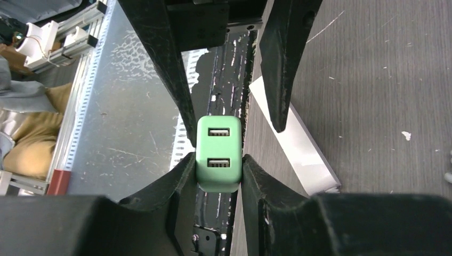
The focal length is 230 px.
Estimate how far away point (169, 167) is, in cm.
40.1
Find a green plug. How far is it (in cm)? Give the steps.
Position in the image: (218, 142)
Opposite edges: (218, 116), (218, 192)
Size in pixels = 192 - 116 = 76 px
Actual size: about 4.3 cm
Distance = focal length * actual size / size in pixels = 230 * 4.3 / 76 = 13.0 cm
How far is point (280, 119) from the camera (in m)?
0.163
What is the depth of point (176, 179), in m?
0.099
